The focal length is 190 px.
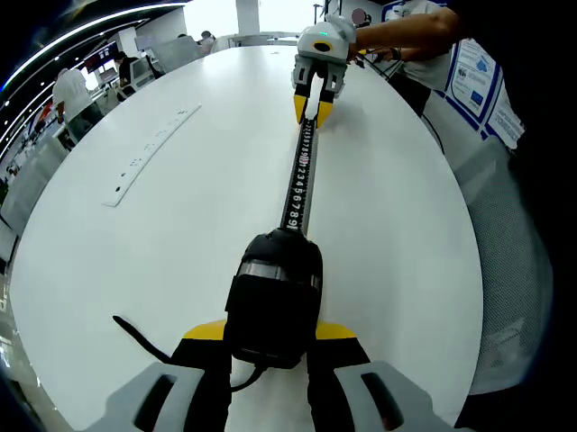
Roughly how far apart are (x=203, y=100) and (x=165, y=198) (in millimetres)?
319

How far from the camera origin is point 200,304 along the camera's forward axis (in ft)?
0.515

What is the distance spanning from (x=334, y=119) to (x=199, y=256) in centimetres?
32.8

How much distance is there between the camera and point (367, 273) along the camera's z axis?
0.172 metres

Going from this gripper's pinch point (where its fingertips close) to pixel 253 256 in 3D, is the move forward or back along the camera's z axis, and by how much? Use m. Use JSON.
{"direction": "back", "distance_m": 0.028}

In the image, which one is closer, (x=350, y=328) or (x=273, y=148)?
(x=350, y=328)

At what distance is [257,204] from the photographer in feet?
0.691

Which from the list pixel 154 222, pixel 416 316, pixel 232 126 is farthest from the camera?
pixel 232 126

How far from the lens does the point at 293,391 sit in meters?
0.119

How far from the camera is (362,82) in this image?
48.4cm

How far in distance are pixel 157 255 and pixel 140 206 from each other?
0.290 ft

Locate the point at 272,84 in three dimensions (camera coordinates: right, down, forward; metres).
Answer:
(-0.016, -0.390, 0.411)

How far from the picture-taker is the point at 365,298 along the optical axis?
16.0 centimetres

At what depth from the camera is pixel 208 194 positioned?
21.8 centimetres

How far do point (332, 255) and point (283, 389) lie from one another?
0.136m

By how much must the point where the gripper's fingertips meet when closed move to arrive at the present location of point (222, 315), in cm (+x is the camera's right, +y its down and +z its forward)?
(-5.4, 2.0, 3.8)

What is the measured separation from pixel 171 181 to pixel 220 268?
0.496 feet

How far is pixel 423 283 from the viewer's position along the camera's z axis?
0.162 meters

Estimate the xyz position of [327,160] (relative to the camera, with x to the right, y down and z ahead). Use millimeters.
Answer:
(68, -93, 248)

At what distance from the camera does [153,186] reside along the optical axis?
8.99 inches

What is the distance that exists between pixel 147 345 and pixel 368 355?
0.694 feet

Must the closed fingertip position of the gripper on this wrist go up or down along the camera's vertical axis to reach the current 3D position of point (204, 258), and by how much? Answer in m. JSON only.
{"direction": "up", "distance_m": 0.027}

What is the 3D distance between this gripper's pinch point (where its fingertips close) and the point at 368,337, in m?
0.094

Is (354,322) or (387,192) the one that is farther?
(387,192)

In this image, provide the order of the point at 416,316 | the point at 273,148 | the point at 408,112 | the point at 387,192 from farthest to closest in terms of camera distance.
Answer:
the point at 408,112, the point at 273,148, the point at 387,192, the point at 416,316

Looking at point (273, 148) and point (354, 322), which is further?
point (273, 148)

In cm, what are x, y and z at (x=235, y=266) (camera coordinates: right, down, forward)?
(-4.1, 3.7, 17.6)
